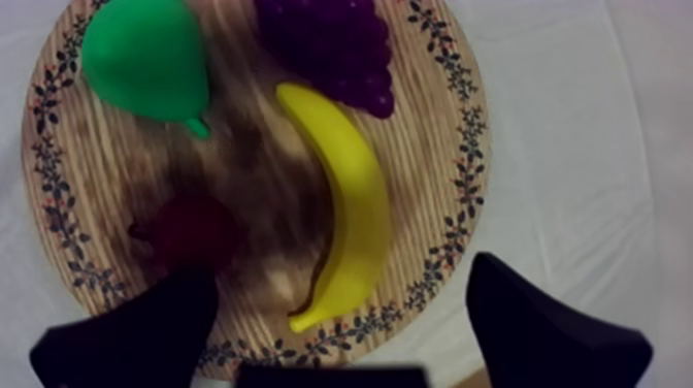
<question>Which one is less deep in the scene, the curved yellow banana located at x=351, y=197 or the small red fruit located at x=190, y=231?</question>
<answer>the small red fruit</answer>
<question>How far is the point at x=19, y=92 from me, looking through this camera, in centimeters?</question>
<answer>approx. 17.4 cm</answer>
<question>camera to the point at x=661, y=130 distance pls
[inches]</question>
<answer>approx. 13.4 in</answer>
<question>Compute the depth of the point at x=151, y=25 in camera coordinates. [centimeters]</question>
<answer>approx. 15.7 cm</answer>
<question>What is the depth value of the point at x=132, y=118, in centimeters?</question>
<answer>approx. 20.4 cm</answer>
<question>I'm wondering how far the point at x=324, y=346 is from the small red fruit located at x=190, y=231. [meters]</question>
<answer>approx. 0.118 m</answer>
